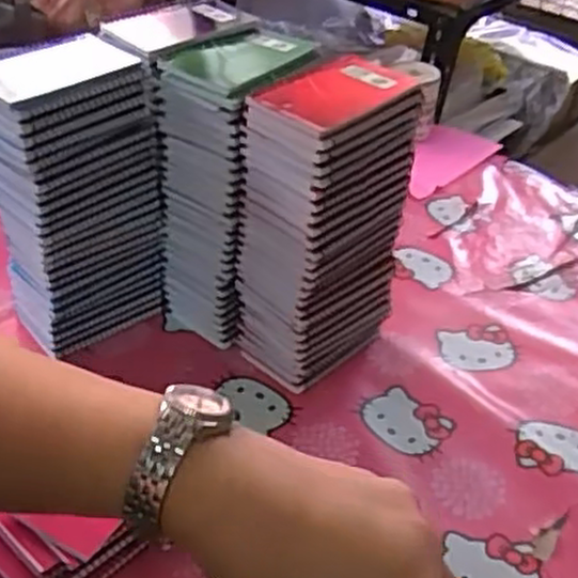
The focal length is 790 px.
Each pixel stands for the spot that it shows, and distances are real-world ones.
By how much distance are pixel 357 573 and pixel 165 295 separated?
599 mm

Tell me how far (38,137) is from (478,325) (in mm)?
506

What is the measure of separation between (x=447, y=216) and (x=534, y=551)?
1.671 ft

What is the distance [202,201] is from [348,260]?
14.6 cm

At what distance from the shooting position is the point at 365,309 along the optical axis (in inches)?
31.40

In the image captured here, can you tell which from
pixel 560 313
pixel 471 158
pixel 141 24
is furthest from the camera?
pixel 471 158

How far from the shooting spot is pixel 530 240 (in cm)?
103.4

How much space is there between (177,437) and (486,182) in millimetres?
930

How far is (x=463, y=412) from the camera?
0.776 m

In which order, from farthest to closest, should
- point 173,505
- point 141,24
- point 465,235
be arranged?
1. point 465,235
2. point 141,24
3. point 173,505

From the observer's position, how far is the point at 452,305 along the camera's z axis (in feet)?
3.005

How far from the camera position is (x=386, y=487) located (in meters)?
0.305

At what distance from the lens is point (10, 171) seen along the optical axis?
66.6cm

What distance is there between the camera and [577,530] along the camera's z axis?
680 mm

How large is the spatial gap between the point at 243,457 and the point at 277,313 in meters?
0.464

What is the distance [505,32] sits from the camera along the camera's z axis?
181.3cm

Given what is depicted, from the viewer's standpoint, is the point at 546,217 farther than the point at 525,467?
Yes

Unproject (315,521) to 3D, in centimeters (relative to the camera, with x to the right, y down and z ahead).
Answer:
(0.9, 8.5, 28.4)

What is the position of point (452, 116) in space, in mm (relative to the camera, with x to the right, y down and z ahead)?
(277, -294, 1406)

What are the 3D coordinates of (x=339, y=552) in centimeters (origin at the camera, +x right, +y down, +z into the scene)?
(1.8, 9.4, 27.8)

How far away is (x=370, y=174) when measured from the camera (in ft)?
2.230

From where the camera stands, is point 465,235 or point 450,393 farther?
point 465,235

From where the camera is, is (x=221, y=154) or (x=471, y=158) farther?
(x=471, y=158)
